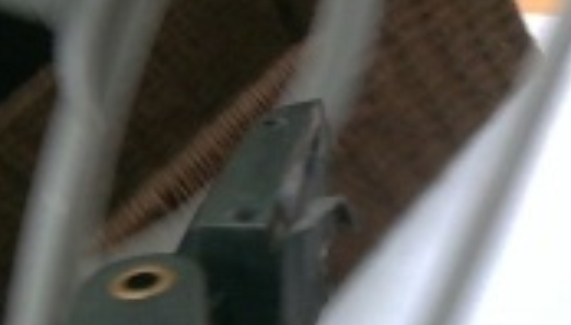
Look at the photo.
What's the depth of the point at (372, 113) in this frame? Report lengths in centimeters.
36.9 centimeters
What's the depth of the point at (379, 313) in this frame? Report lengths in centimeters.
35.8 centimeters
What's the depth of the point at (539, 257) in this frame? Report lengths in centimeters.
32.1 centimeters
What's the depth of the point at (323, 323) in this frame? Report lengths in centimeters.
37.6 centimeters
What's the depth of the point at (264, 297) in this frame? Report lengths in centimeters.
8.0 centimeters
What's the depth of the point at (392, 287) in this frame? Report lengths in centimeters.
36.6 centimeters
